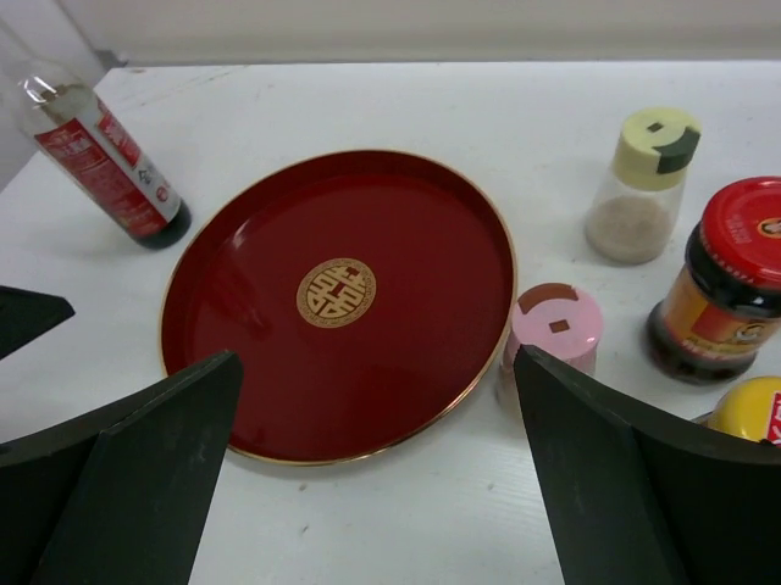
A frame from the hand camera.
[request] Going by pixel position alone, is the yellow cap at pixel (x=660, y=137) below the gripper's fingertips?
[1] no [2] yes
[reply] [1] no
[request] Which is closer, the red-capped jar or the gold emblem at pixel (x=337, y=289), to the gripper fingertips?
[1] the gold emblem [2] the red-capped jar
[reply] [2] the red-capped jar
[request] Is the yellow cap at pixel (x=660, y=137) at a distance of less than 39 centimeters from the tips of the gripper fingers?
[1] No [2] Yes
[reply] [2] Yes
